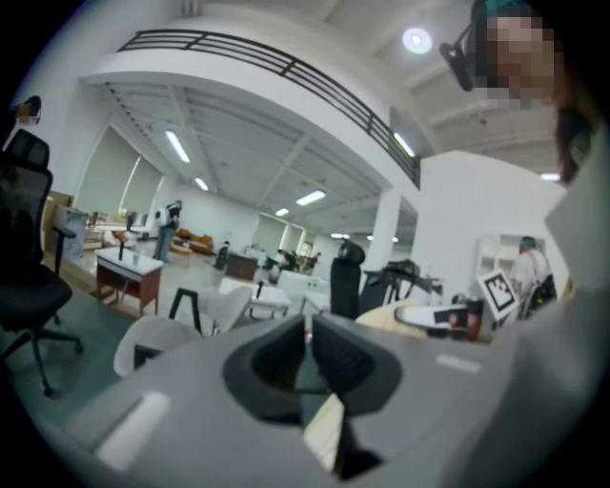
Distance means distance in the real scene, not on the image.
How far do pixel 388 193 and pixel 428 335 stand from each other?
93.26 inches

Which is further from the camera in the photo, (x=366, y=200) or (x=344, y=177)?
(x=366, y=200)

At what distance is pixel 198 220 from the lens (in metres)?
4.669

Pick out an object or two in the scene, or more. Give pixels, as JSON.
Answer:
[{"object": "chair", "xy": [161, 339]}, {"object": "garment", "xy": [390, 315]}]

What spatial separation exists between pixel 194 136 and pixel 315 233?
4.304 meters

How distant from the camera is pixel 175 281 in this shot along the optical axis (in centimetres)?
218.2

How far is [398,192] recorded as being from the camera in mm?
1972

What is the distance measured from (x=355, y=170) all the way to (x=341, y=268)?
6.927 feet

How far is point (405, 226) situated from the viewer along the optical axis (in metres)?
3.161

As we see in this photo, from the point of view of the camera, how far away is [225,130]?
6.117ft

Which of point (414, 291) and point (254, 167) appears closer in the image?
point (414, 291)

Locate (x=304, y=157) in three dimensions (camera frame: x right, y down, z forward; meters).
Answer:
(-0.027, -1.523, 2.301)

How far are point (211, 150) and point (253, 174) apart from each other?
3.911 feet

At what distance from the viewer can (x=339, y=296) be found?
2.649 feet

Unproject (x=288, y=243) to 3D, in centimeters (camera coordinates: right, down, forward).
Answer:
(-63.6, -2.4, 511.3)

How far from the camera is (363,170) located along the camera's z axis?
5.890ft

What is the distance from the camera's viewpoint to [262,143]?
6.981 ft

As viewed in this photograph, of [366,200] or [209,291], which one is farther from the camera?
[366,200]
